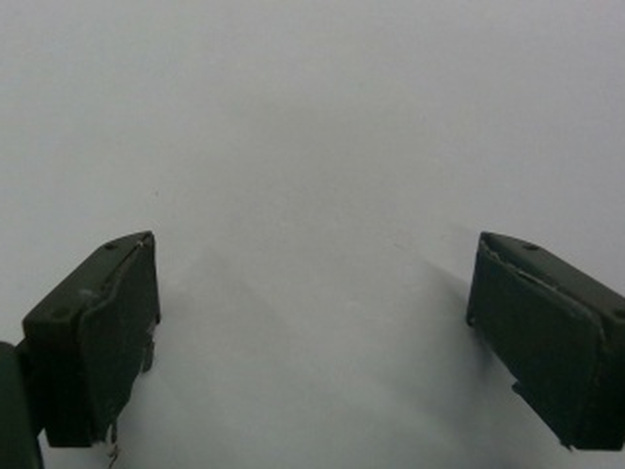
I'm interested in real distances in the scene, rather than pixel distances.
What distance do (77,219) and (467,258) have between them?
12.2 cm

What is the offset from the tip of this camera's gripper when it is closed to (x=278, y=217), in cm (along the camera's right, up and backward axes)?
(-1.1, 1.2, -2.2)

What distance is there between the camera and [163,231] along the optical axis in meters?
0.128

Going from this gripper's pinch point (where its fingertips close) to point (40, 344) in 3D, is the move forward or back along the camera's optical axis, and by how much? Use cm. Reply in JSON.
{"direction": "back", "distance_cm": 5.2}

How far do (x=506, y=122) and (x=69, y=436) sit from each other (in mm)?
160

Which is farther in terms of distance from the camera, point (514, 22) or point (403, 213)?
point (514, 22)

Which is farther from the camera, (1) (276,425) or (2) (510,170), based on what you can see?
(2) (510,170)

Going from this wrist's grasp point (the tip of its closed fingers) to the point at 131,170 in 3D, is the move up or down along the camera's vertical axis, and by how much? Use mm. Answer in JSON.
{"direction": "up", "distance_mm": 27}

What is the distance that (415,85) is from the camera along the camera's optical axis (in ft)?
0.528

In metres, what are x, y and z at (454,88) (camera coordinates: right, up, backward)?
(0.052, 0.054, -0.162)

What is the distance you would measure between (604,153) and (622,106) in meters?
0.027

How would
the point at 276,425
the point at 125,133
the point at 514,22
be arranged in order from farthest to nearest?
the point at 514,22, the point at 125,133, the point at 276,425

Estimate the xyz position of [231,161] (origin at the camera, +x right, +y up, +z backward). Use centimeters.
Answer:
(-2.7, 2.4, -13.9)

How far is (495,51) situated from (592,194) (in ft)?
0.225

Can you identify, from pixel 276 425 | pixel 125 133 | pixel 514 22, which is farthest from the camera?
pixel 514 22

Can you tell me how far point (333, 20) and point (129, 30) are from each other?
81mm

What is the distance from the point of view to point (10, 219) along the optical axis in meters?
0.124

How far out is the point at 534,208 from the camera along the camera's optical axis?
143mm

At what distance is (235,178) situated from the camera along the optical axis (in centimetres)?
13.6

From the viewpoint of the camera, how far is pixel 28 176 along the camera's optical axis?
0.430 ft

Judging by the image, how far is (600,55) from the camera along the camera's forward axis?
185mm

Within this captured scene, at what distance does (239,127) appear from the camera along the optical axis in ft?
0.474

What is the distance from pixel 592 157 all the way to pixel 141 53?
6.55 inches

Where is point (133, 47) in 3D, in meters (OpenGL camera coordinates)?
(-0.068, 0.071, -0.156)

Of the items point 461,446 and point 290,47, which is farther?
point 290,47

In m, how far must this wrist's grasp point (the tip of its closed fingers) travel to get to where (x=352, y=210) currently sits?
0.031

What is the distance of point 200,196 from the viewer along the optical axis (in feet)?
0.435
